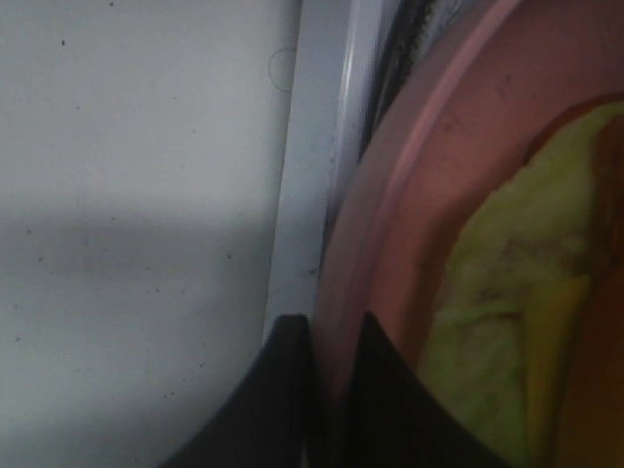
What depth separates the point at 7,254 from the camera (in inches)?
5.88

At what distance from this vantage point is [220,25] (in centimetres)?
15.8

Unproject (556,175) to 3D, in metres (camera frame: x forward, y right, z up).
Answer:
(0.115, 0.047, 0.011)

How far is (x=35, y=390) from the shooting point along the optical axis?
0.16 meters

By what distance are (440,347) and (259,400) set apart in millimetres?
45

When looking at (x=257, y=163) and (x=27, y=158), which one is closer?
(x=27, y=158)

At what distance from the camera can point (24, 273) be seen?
0.499ft

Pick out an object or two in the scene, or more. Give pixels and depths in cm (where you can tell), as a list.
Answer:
- sandwich [535, 299]: 11.4 cm
- round pink plate [440, 119]

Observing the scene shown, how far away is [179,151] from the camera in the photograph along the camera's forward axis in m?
0.16

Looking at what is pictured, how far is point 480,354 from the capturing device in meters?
0.12

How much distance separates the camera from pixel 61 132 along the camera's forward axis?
148mm

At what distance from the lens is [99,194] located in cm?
15.4

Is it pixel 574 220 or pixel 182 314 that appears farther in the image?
pixel 182 314

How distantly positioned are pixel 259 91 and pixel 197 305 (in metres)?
0.06

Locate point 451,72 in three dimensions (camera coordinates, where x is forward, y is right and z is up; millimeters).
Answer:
(90, 22, 25)

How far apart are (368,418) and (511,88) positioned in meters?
0.07

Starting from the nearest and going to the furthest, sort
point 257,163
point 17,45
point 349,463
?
point 349,463, point 17,45, point 257,163

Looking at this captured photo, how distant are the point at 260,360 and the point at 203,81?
8.9cm
